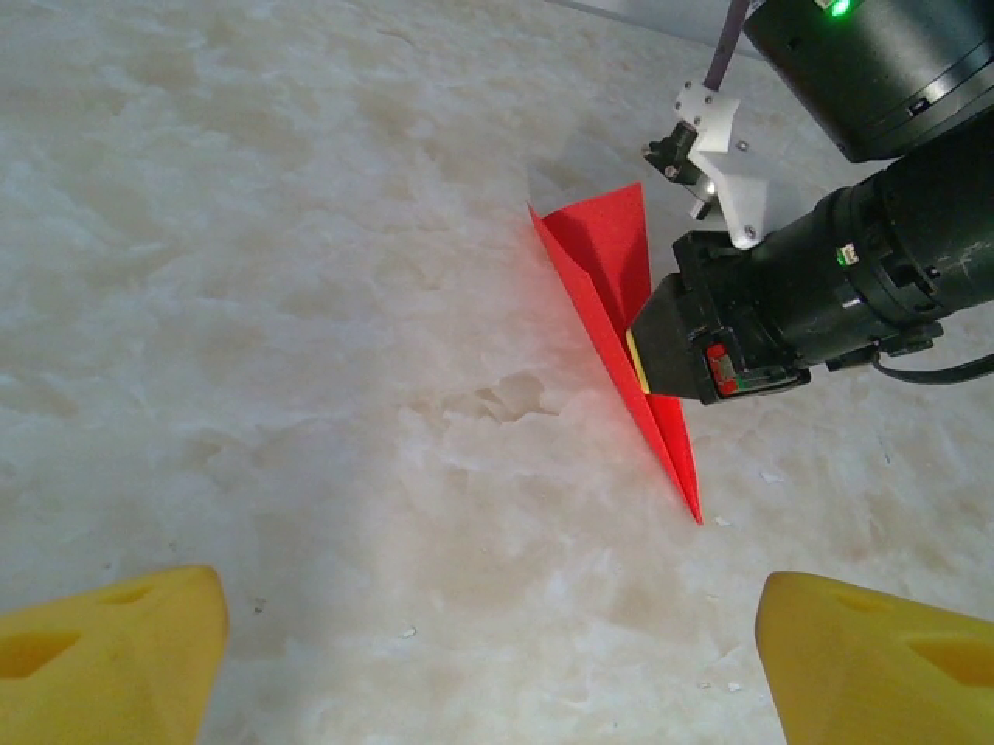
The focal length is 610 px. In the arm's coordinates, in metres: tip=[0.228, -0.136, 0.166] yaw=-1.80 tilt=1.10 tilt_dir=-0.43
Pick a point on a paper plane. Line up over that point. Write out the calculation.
Paper plane: pixel (598, 272)
Where the gripper would land: (322, 711)
Offset right in the image ≈ 0.120 m
Offset up in the image ≈ 0.234 m
Image right, in the arm's axes = (cos(yaw), sin(yaw)) = (cos(-1.80), sin(-1.80)) = (-0.227, -0.974)
Image up, in the arm's axes = (-sin(yaw), cos(yaw)) = (0.974, -0.227)
Move = offset right · image right + offset up · image up = 0.120 · (-0.227, -0.974) + 0.234 · (0.974, -0.227) = (0.201, -0.170) m
Target = tip + move = (0.228, -0.136) + (0.201, -0.170) = (0.429, -0.306) m
Distance to move = √(0.201² + (-0.170)²) = 0.263 m
Lined up before moving (within 0.02 m)? 0.263 ≥ 0.02, so no
